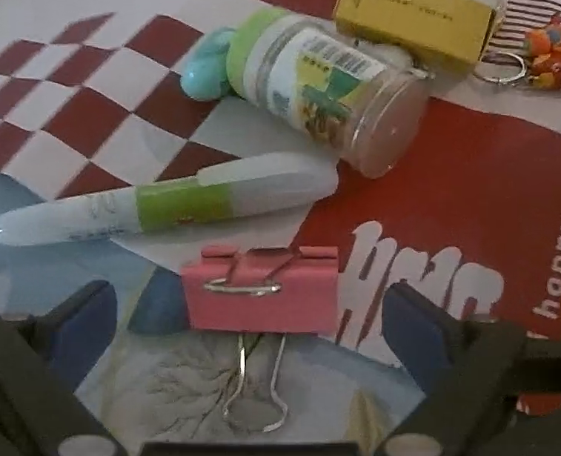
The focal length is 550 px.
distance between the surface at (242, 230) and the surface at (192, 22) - 0.14 m
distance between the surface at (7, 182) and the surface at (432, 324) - 0.21 m
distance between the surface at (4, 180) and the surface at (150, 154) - 0.07 m
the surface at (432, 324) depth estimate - 0.10 m
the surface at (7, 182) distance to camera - 0.24 m
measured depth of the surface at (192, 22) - 0.29 m
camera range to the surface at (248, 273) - 0.18 m
